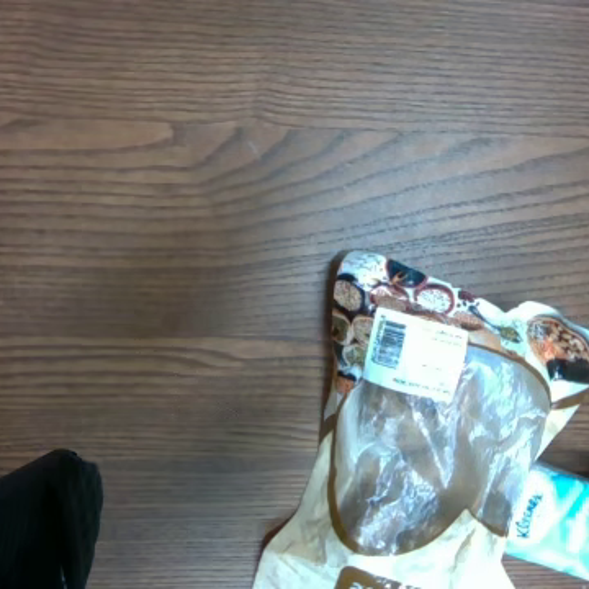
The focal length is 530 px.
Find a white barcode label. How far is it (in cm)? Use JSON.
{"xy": [418, 346], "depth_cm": 27.1}
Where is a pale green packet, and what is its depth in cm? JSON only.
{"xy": [557, 534], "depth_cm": 30.4}
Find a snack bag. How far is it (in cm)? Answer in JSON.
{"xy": [465, 375], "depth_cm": 27.1}
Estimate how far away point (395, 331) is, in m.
0.27
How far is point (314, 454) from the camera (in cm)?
31.5
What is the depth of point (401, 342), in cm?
27.1
